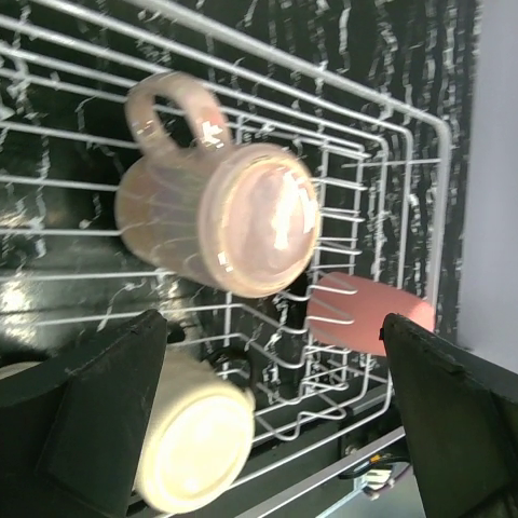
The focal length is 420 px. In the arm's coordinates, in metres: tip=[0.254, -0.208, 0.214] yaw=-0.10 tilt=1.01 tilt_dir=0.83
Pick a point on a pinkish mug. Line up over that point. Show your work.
Pinkish mug: at (218, 204)
Spot straight below the gripper: (79, 262)
Offset right in the image ≈ 0.021 m
Offset up in the image ≈ 0.040 m
Image right, in the arm's axes = (cos(yaw), sin(yaw)) = (cos(-0.10), sin(-0.10)) = (0.995, -0.100)
Image up, in the arm's axes = (-sin(yaw), cos(yaw)) = (0.100, 0.995)
Move = offset right × image right + offset up × image up = 0.021 × (0.995, -0.100) + 0.040 × (0.100, 0.995) = (0.025, 0.038) m
Target = tip + move = (0.254, -0.208) + (0.025, 0.038) = (0.279, -0.170) m
Length of the move = √(0.025² + 0.038²) = 0.045 m
Already lined up (within 0.02 m)? 0.045 ≥ 0.02, so no
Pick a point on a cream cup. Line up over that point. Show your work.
Cream cup: at (189, 431)
Spot straight below the gripper: (79, 262)
Offset right in the image ≈ 0.023 m
Offset up in the image ≈ -0.091 m
Image right, in the arm's axes = (cos(yaw), sin(yaw)) = (cos(-0.10), sin(-0.10)) = (0.995, -0.100)
Image up, in the arm's axes = (-sin(yaw), cos(yaw)) = (0.100, 0.995)
Move = offset right × image right + offset up × image up = 0.023 × (0.995, -0.100) + (-0.091) × (0.100, 0.995) = (0.014, -0.093) m
Target = tip + move = (0.254, -0.208) + (0.014, -0.093) = (0.268, -0.301) m
Length of the move = √(0.014² + (-0.093)²) = 0.094 m
Already lined up (within 0.02 m)? 0.094 ≥ 0.02, so no
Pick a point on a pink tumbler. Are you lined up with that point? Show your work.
Pink tumbler: at (368, 313)
Spot straight below the gripper: (79, 262)
Offset right in the image ≈ 0.218 m
Offset up in the image ≈ -0.053 m
Image right, in the arm's axes = (cos(yaw), sin(yaw)) = (cos(-0.10), sin(-0.10)) = (0.995, -0.100)
Image up, in the arm's axes = (-sin(yaw), cos(yaw)) = (0.100, 0.995)
Move = offset right × image right + offset up × image up = 0.218 × (0.995, -0.100) + (-0.053) × (0.100, 0.995) = (0.212, -0.075) m
Target = tip + move = (0.254, -0.208) + (0.212, -0.075) = (0.466, -0.283) m
Length of the move = √(0.212² + (-0.075)²) = 0.225 m
Lined up (within 0.02 m)? 0.225 ≥ 0.02, so no
